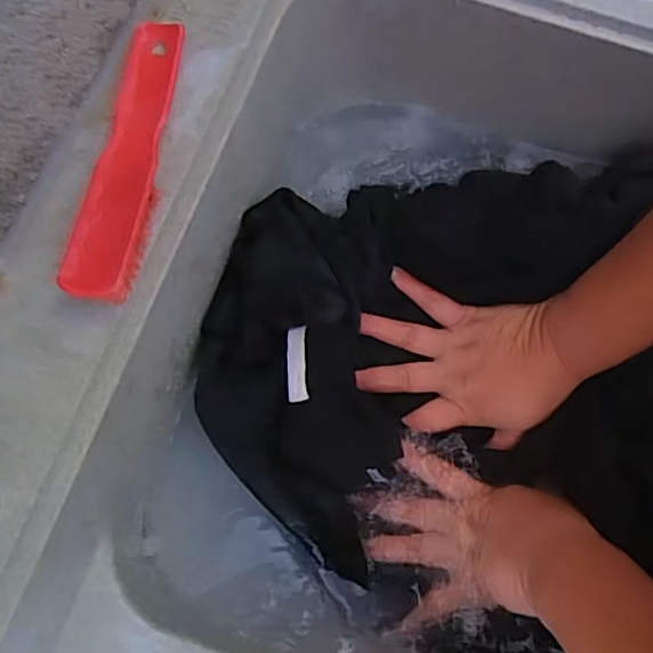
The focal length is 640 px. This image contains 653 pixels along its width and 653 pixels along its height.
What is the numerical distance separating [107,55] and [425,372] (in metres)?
0.316

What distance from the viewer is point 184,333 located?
0.428 metres

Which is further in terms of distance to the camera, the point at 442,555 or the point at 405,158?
the point at 405,158

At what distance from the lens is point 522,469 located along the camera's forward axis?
1.594ft

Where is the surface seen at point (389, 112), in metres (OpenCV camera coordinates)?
(0.054, -0.182, 0.545)

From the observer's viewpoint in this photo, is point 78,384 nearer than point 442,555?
Yes

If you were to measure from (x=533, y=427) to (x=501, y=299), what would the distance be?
0.336 ft

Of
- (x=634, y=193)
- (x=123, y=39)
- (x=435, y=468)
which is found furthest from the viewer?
(x=435, y=468)

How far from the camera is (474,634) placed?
0.438 m

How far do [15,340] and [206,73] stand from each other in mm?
194

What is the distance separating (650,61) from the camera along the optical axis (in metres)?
0.427

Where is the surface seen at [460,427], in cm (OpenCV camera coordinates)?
(10.6, 8.0, 50.4)

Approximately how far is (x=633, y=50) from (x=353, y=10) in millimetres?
192

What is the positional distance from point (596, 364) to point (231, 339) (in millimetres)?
261

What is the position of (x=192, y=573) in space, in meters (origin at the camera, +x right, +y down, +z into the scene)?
(-0.091, 0.167, 0.433)

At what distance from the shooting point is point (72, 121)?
370mm

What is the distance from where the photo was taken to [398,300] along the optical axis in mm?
524

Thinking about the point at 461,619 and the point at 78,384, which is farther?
the point at 461,619

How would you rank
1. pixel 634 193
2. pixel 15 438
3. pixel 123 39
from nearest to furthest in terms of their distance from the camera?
pixel 15 438 < pixel 123 39 < pixel 634 193

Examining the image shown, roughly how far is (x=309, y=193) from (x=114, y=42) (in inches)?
7.49

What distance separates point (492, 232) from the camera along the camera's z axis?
1.572ft

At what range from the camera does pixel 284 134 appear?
0.530 metres

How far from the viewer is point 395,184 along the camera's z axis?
0.524 meters
